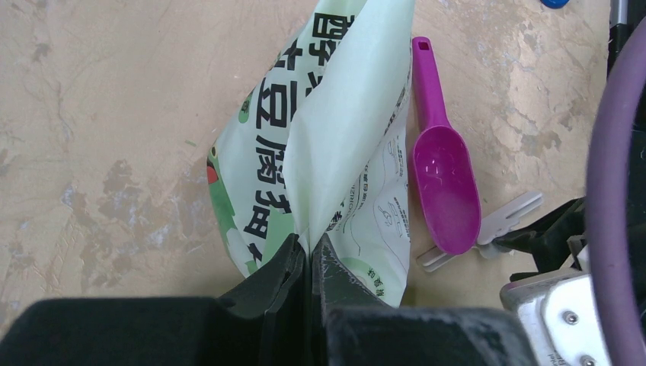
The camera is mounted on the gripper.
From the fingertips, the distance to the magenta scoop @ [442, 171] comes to 225 millimetres.
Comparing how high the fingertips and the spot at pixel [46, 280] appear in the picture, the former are higher.
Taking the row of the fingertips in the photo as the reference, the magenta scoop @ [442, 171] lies above it.
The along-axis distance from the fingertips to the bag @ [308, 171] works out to 15 millimetres.
